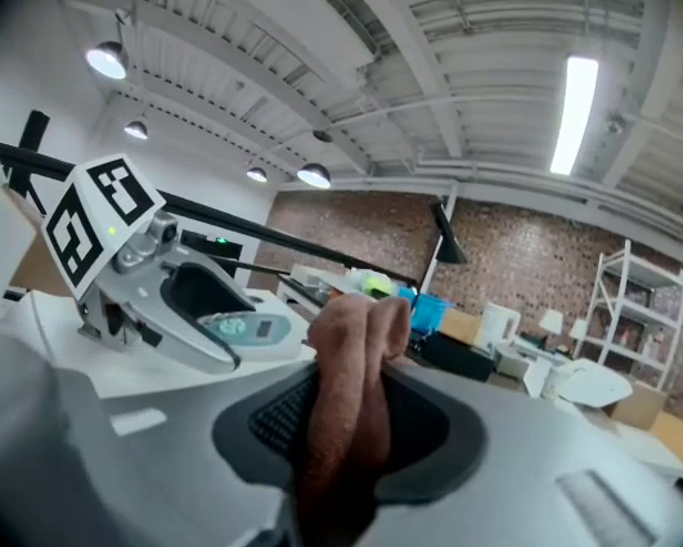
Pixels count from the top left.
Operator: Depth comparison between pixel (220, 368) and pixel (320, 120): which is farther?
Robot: Pixel (320, 120)
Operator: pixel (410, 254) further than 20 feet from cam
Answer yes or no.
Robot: No
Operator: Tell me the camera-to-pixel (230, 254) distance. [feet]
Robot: 18.0 feet
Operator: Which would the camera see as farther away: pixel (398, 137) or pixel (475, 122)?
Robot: Pixel (398, 137)
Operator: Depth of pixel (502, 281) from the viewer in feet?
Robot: 6.5 feet
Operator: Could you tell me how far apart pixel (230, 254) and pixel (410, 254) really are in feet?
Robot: 17.0 feet
